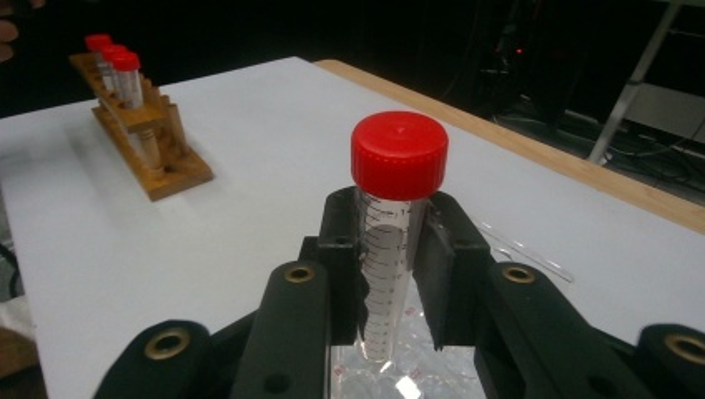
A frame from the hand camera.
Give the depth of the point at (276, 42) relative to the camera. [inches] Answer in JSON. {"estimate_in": 54.8}
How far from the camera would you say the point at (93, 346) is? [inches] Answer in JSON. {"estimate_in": 9.6}
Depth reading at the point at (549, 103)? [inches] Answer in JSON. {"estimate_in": 67.1}
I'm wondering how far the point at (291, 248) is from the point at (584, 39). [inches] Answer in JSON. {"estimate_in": 64.7}
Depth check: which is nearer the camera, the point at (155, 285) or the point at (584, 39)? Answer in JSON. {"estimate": "point at (155, 285)"}
